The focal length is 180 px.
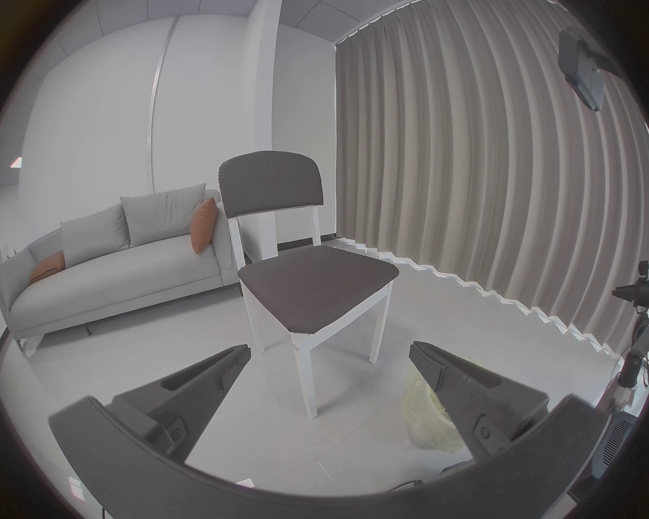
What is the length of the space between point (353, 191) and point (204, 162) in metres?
1.634

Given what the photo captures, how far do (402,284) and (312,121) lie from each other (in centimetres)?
204.8

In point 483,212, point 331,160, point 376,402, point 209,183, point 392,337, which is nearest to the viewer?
point 376,402

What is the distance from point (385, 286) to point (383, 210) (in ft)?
4.677

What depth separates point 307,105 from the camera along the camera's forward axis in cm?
164.7

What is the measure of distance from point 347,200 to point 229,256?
1634 mm

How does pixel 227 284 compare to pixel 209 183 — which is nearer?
pixel 227 284

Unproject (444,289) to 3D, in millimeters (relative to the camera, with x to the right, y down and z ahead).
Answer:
(921, 223, 1193)

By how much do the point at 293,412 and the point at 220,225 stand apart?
3.253 feet

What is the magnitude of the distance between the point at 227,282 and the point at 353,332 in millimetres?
822

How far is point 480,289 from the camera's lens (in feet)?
3.675

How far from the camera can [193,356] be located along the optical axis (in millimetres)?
650

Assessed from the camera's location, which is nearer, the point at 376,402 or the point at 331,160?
the point at 376,402

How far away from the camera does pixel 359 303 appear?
1.290 feet

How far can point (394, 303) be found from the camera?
1066 millimetres

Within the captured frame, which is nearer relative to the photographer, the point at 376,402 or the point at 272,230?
the point at 376,402

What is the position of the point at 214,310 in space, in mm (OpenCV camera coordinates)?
(-716, 323, 997)

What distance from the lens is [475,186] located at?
1.010m

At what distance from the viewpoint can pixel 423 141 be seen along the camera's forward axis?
1.242 m

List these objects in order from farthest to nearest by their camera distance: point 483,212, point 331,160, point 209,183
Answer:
point 331,160
point 209,183
point 483,212

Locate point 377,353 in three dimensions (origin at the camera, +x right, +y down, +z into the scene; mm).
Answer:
(211, 384, 654)

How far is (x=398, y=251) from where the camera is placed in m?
1.729

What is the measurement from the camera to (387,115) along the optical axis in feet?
4.548
